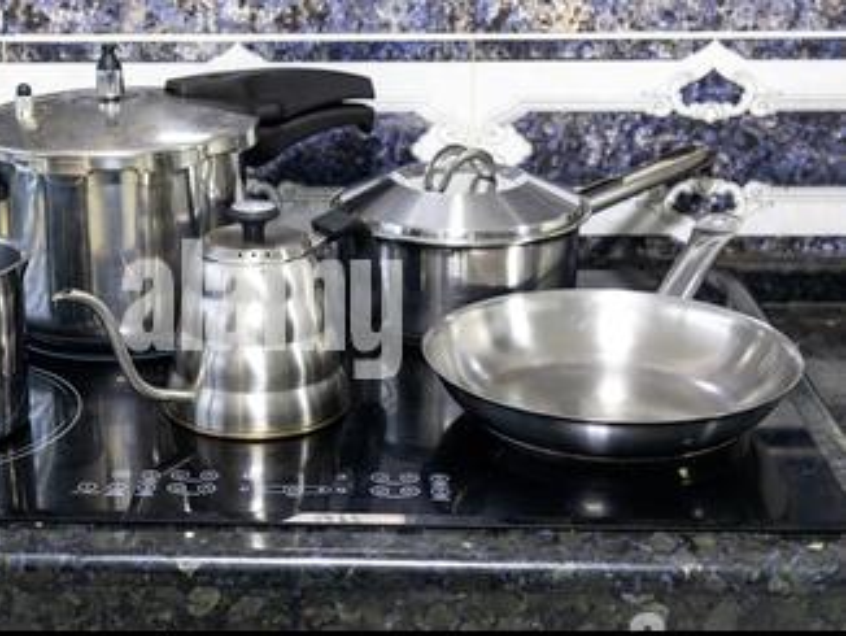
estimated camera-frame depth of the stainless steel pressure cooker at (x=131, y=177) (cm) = 173.5
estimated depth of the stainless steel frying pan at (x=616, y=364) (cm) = 176.3
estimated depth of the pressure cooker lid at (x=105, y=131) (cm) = 174.6
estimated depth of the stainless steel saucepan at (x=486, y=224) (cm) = 179.2
